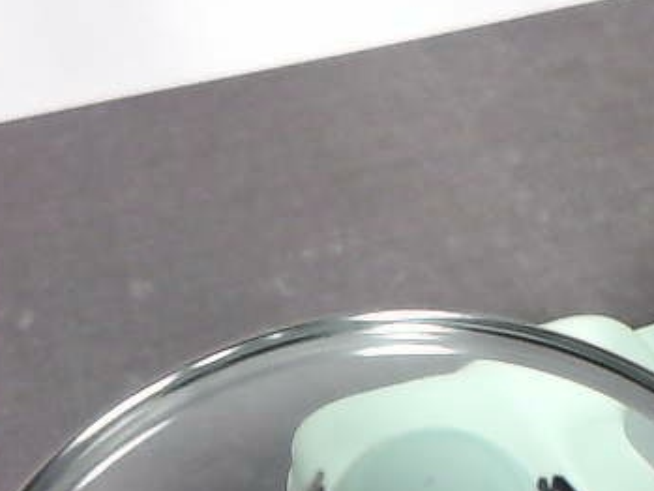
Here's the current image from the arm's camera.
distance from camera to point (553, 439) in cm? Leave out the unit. 17.3
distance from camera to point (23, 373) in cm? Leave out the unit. 48.6
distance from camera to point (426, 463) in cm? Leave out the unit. 11.3
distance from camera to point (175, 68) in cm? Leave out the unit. 66.7
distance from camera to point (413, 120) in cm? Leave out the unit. 63.6
